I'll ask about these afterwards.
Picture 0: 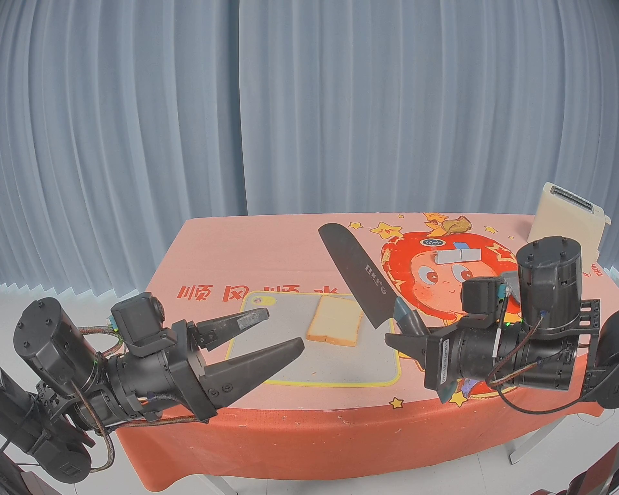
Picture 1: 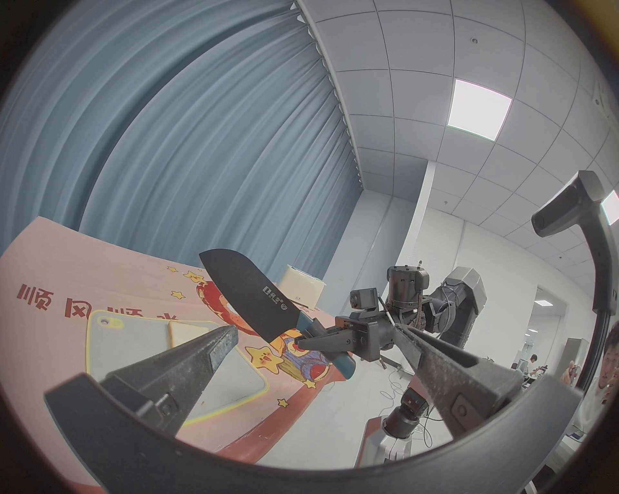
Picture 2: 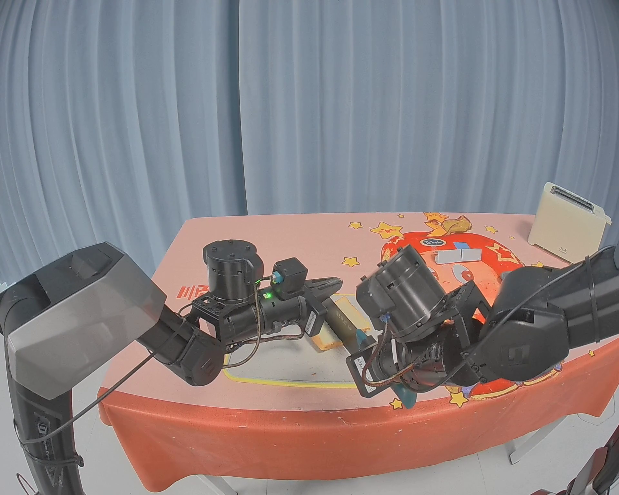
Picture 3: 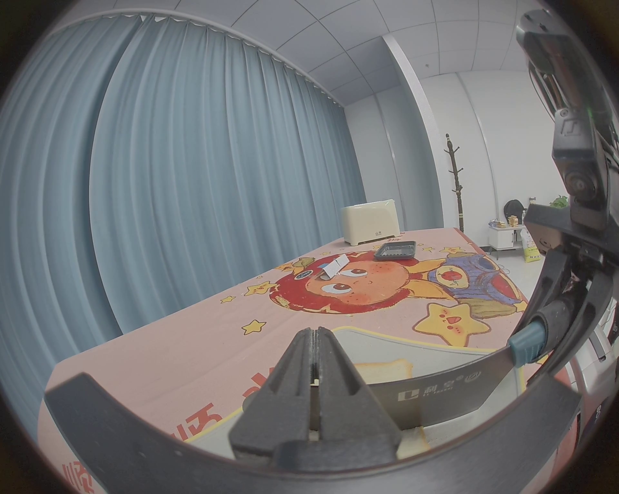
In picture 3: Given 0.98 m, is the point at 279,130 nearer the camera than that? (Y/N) N
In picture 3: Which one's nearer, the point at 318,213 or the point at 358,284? the point at 358,284
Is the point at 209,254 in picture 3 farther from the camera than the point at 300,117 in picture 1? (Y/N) N
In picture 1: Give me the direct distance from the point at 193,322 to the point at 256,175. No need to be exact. 1.2 m
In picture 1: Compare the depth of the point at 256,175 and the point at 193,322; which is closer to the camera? the point at 193,322
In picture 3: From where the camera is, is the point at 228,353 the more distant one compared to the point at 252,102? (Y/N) N
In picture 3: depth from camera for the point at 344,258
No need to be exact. 0.4 m
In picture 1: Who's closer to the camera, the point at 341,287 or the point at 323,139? the point at 323,139
